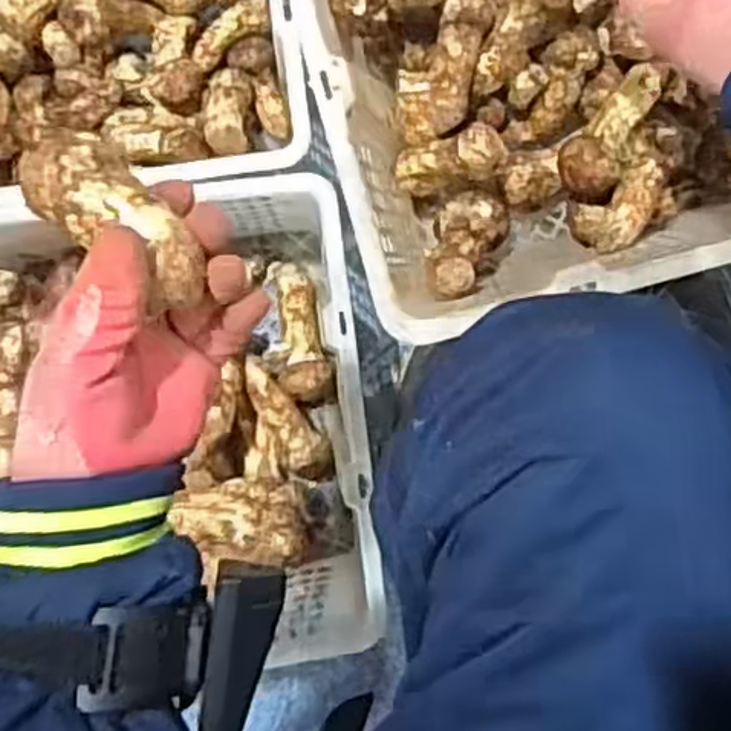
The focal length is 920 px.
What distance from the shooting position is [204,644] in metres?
0.41

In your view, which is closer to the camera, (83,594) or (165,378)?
(83,594)

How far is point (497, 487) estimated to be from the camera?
0.40 m

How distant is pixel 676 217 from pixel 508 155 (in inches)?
5.05

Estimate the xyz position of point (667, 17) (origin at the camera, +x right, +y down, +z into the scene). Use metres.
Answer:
(0.148, -0.170, 0.417)

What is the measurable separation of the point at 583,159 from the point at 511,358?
0.24 m

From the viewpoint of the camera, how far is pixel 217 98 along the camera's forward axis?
766 millimetres

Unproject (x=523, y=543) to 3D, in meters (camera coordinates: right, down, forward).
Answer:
(0.067, 0.070, 0.389)

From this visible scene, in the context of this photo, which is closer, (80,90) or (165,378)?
(165,378)

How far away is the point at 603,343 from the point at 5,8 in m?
0.59

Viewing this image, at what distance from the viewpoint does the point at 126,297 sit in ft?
1.22

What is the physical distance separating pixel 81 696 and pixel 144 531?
0.214ft

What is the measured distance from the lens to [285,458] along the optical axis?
809 millimetres

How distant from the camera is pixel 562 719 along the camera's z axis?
1.249 ft

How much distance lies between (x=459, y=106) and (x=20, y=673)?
401mm

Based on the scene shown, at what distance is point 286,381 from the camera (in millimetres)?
803

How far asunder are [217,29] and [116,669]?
574 millimetres

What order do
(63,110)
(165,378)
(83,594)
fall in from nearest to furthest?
(83,594) → (165,378) → (63,110)

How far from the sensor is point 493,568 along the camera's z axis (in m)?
0.40

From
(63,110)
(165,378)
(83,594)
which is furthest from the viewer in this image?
(63,110)

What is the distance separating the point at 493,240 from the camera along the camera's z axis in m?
0.64

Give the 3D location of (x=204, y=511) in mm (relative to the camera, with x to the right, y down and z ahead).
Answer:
(-123, 109, 784)

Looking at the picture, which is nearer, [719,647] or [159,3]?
[719,647]
